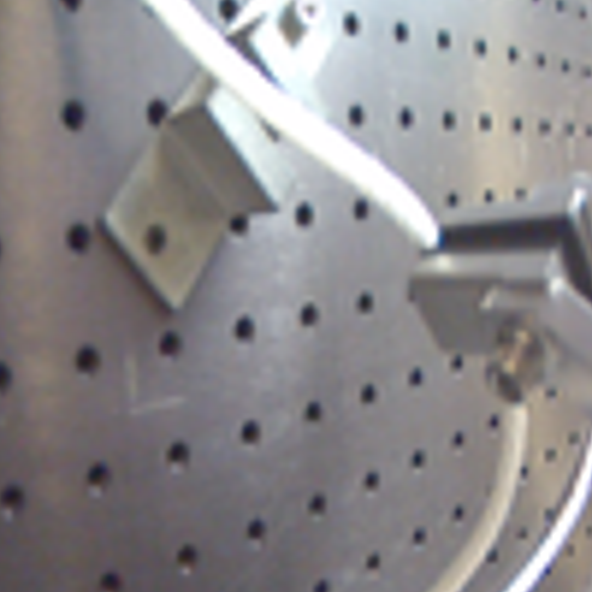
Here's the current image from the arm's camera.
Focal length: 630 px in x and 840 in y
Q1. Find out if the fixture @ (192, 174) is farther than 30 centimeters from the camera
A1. no

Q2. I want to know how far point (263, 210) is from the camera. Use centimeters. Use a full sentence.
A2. Seen from the camera, point (263, 210) lies at a depth of 16.3 centimeters.

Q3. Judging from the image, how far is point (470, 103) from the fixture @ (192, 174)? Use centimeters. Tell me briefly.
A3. Going straight from point (470, 103) to the fixture @ (192, 174) covers 13.0 centimeters.

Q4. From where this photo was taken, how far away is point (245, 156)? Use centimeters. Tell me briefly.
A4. The range from the camera to point (245, 156) is 15.2 centimeters.

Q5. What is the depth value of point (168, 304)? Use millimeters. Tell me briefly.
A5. Looking through the camera, point (168, 304) is about 170 millimeters away.

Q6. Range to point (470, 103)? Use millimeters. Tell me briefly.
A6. The camera is separated from point (470, 103) by 245 millimeters.

